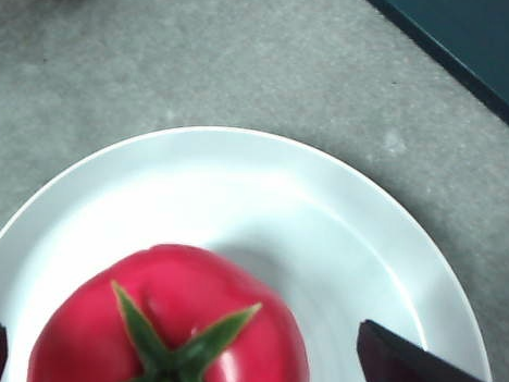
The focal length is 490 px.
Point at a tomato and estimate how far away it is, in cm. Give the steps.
Position in the image: (88, 356)
Edge pixels: (29, 363), (307, 363)
Apparent span = 307 - 29 = 278 px
Physical span ≈ 7.5 cm
Distance = focal length · physical span / apparent span = 490 · 7.5 / 278 = 13.2 cm
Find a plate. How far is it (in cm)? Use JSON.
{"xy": [257, 198], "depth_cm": 18.8}
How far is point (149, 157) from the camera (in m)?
0.191
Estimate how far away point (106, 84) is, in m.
0.215
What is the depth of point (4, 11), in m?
0.232
